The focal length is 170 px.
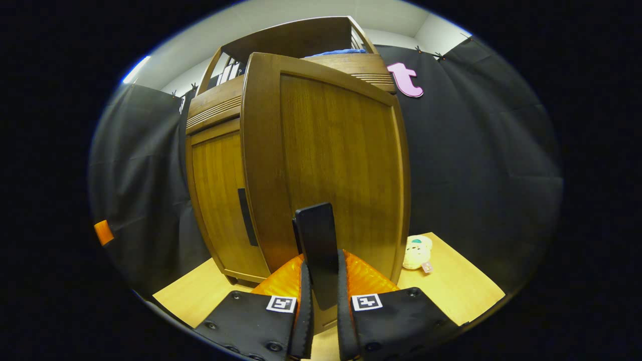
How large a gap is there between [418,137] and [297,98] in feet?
2.45

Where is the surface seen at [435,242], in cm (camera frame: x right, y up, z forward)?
(56.4, -33.2, 60.4)

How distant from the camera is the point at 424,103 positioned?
0.63 metres

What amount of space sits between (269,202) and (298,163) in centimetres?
5.0

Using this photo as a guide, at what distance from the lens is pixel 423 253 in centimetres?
47.4

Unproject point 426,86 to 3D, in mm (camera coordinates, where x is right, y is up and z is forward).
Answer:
(608, 642, 612)

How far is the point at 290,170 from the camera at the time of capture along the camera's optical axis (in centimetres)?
14.5

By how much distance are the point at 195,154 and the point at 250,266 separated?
38.2 centimetres

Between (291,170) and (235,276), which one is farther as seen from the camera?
(235,276)

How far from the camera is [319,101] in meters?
0.16

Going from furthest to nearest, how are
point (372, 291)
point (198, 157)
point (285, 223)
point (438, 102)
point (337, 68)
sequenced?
1. point (438, 102)
2. point (198, 157)
3. point (337, 68)
4. point (285, 223)
5. point (372, 291)

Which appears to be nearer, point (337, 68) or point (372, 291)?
point (372, 291)

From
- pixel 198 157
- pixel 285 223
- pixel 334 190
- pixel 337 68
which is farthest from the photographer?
pixel 198 157

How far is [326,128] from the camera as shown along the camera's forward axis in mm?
164

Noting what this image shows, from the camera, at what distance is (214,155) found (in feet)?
1.06

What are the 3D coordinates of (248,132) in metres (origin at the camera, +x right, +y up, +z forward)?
(-0.059, 0.048, 0.113)

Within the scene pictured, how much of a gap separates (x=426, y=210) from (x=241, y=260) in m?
0.86

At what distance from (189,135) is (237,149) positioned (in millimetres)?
193

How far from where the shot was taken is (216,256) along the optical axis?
371mm

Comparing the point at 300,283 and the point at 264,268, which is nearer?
the point at 300,283

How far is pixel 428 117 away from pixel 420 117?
0.06 metres

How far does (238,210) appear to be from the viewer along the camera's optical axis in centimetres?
33.8

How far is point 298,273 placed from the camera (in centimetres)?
10.2
